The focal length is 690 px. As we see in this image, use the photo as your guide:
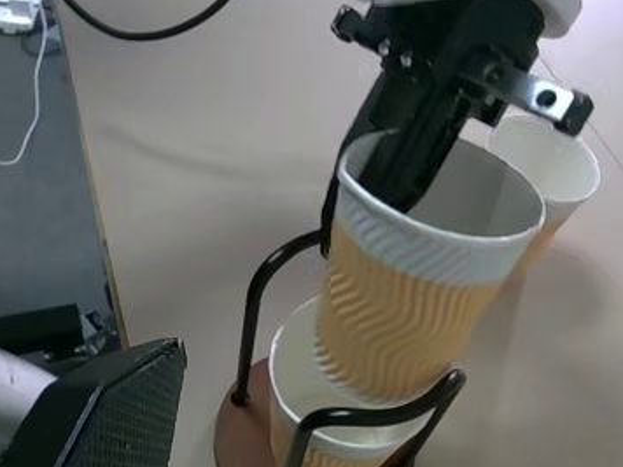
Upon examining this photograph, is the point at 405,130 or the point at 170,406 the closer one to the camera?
the point at 170,406

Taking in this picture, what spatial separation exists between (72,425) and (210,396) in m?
0.314

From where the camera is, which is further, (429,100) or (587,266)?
(587,266)

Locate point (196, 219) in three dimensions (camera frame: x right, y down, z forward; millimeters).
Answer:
(-73, -9, 450)

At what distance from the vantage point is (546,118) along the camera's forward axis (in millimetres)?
218

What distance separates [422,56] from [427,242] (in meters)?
0.063

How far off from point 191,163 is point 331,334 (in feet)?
0.833

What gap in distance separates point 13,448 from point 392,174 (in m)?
0.189

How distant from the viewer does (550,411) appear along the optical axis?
40.5 cm

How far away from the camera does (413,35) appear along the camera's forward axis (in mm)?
227

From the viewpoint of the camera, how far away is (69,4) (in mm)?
545

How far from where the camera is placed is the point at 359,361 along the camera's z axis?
254 mm

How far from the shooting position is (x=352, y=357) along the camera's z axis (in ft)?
0.835

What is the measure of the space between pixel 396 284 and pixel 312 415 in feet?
0.202

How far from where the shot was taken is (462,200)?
266 mm

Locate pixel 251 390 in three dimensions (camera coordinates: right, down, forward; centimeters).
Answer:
(-3.3, 8.6, 37.4)

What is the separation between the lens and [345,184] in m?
0.222

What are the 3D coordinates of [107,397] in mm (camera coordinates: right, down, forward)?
(-23, 18, 77)

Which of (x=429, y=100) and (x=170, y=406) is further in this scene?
(x=429, y=100)

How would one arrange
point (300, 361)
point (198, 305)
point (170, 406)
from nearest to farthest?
point (170, 406) → point (300, 361) → point (198, 305)

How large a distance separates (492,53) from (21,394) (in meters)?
0.443

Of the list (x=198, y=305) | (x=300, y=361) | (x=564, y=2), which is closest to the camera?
(x=564, y=2)

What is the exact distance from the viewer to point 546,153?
0.436 metres
